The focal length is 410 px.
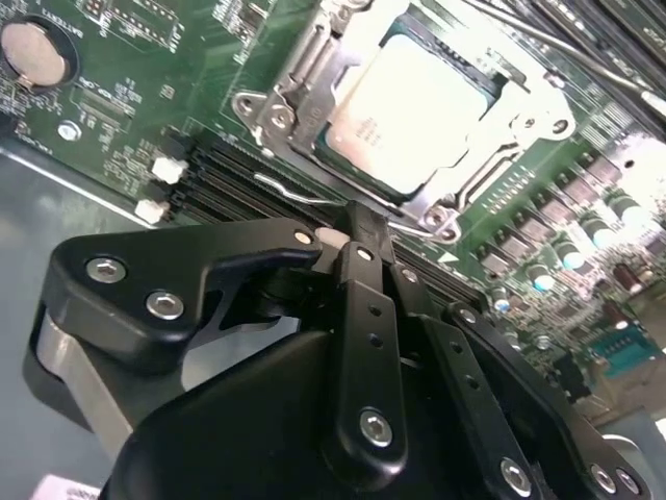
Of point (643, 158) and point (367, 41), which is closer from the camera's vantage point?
point (367, 41)

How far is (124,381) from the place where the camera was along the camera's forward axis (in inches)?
2.62

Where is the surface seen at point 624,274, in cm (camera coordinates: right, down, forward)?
(12.5, 1.1, 17.3)

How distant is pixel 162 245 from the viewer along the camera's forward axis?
0.276ft

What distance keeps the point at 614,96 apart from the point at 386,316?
0.366 feet

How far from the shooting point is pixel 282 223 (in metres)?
0.12

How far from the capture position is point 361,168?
150mm

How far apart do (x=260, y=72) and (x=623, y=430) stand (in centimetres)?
21.9

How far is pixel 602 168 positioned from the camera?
0.14 metres

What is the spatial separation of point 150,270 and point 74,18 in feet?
0.36

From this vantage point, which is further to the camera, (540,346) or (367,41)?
(540,346)

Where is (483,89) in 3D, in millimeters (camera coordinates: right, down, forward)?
(49, -51, 132)

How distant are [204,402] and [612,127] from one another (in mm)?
157

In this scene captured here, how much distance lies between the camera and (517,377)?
0.326 feet

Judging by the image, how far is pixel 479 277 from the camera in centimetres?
18.5

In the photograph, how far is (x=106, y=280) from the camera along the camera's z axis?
7.0 cm

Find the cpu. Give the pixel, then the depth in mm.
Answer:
[411, 99], 133 mm
